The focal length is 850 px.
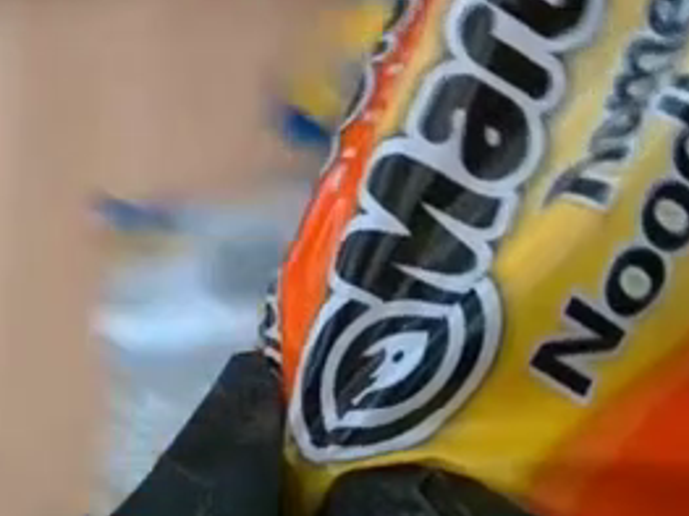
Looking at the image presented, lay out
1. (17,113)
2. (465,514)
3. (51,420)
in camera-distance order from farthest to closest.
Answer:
(17,113)
(51,420)
(465,514)

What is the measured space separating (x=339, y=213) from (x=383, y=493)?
0.105 ft

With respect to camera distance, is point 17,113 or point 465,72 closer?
point 465,72

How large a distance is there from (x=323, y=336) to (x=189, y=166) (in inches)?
8.40

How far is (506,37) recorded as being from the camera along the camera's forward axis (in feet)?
0.317

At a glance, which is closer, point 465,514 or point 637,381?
point 465,514

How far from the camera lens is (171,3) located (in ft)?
1.026

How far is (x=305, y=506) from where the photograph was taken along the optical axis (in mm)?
83

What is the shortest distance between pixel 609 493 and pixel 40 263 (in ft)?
0.818

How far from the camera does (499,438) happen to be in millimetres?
89

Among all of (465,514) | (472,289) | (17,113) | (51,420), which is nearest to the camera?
(465,514)

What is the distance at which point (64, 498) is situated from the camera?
0.890 feet

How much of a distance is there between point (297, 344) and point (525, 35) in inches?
1.65

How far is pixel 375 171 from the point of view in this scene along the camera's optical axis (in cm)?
9.2

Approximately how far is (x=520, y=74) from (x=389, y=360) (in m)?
0.034

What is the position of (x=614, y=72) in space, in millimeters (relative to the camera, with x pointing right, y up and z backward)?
(29, 20, -99)

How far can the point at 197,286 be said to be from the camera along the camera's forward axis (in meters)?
0.231

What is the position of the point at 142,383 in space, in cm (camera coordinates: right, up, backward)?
(-5.5, -3.4, -22.7)

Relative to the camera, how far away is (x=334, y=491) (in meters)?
0.076

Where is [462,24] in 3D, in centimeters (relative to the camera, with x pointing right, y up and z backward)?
(1.2, 2.6, -9.6)

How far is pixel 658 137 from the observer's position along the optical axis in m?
0.098

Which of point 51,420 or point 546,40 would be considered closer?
point 546,40
